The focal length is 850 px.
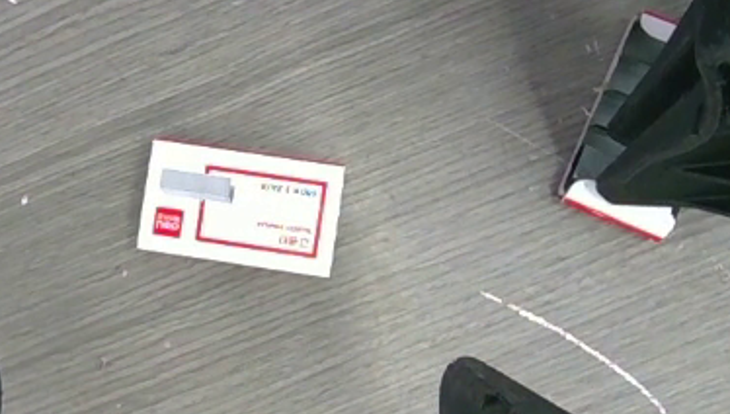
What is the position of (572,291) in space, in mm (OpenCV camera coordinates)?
(73, 31, 316)

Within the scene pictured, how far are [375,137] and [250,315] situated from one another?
0.078m

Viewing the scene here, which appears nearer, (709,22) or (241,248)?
(709,22)

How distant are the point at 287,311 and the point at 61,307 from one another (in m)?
0.083

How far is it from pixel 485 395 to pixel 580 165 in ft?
0.647

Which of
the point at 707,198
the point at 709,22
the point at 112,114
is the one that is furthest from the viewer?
the point at 112,114

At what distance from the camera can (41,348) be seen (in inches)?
11.58

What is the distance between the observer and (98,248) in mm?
297

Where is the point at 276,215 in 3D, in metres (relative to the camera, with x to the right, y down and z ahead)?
(-0.031, 0.003, 0.292)

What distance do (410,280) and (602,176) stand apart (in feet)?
0.237

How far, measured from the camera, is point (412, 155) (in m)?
0.311

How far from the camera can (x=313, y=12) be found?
308 millimetres

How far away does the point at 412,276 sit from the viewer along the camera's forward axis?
12.21 inches

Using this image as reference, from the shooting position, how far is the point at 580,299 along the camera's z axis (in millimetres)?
317

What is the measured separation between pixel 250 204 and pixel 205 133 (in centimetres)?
3.3

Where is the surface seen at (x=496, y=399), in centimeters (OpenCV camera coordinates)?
(1.8, 2.7, 12.0)

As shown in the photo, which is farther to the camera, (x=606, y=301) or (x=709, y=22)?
(x=606, y=301)

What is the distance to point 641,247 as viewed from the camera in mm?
319

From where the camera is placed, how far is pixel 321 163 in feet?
1.005

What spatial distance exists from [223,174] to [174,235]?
0.089 ft

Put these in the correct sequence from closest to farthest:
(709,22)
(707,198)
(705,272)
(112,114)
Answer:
(709,22), (707,198), (112,114), (705,272)

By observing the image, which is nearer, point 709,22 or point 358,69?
point 709,22

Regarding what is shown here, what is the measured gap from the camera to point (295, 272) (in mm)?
305
